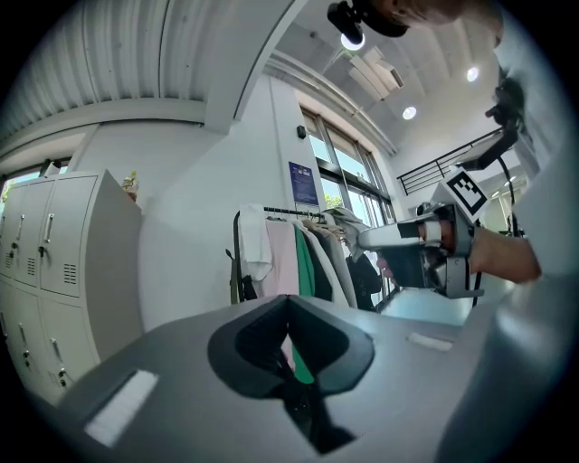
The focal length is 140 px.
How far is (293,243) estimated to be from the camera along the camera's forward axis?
0.536 m

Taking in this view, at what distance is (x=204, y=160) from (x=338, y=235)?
1.044 m

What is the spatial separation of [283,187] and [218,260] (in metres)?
0.770

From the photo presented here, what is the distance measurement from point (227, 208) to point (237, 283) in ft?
1.668

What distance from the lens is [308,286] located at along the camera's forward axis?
48.7 cm

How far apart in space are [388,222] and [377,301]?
2.309 m

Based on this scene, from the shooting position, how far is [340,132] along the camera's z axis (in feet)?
11.022

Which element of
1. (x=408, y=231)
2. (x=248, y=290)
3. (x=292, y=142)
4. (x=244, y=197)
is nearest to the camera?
(x=408, y=231)

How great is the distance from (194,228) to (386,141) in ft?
21.117

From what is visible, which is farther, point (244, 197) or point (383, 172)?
point (383, 172)

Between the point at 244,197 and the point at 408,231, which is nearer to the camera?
the point at 408,231

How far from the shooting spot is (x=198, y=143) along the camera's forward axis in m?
0.816

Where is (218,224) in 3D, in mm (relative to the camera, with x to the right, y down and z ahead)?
(-437, -40, 791)

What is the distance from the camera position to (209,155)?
848mm

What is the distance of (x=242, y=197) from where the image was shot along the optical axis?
922mm

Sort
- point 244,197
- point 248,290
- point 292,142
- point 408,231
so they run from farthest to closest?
point 292,142 > point 244,197 > point 248,290 > point 408,231

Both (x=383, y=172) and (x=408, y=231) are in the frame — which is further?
(x=383, y=172)

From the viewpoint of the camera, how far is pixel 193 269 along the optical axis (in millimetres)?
650

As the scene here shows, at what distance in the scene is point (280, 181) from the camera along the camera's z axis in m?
1.141

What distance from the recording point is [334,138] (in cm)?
300.9

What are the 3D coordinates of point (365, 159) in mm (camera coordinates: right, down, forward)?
(2517, -2344, 3817)

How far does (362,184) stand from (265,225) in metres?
2.862

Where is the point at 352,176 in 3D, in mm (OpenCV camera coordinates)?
(1291, -1108, 2523)
